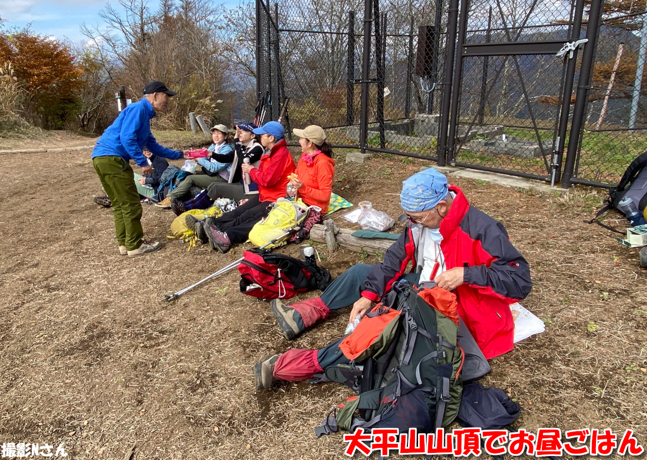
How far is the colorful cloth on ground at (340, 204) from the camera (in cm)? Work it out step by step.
Edge pixels: (328, 205), (353, 205)
Physical size ≈ 31.4 cm
Apparent size = 353 - 328 = 25 px
Focal length ≈ 440 px
Distance = focal length * physical size / apparent size = 440 * 31.4 / 25 = 552.6 cm
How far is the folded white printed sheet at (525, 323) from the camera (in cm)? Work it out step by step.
Edge pixels: (516, 302), (516, 342)
Physical size ≈ 26.1 cm
Apparent size = 342 - 302 = 40 px
Distance = focal length * physical size / apparent size = 440 * 26.1 / 40 = 287.1 cm
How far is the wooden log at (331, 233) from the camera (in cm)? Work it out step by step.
Edge pixels: (329, 218), (334, 251)
Physical size ≈ 33.2 cm
Apparent size = sqrt((334 - 329)^2 + (251 - 218)^2) = 33 px
Distance = focal length * physical size / apparent size = 440 * 33.2 / 33 = 442.7 cm
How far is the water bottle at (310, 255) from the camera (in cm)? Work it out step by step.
Edge pixels: (309, 245), (312, 263)
Physical size ≈ 16.6 cm
Apparent size = sqrt((312 - 309)^2 + (263 - 245)^2) = 18 px
Distance = focal length * physical size / apparent size = 440 * 16.6 / 18 = 405.8 cm
